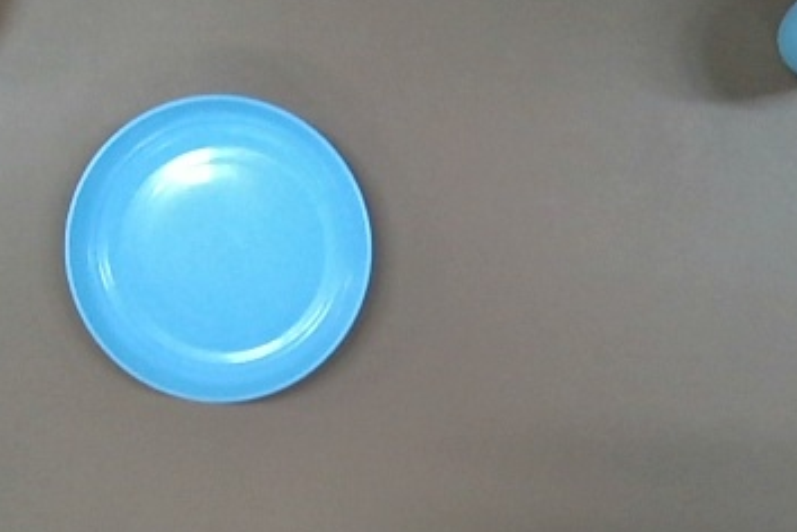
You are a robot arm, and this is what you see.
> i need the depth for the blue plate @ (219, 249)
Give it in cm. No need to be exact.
Relative to the camera, the blue plate @ (219, 249) sits at a depth of 58 centimeters.
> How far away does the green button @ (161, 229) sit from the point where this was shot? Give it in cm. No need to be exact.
There isn't a green button in this view.
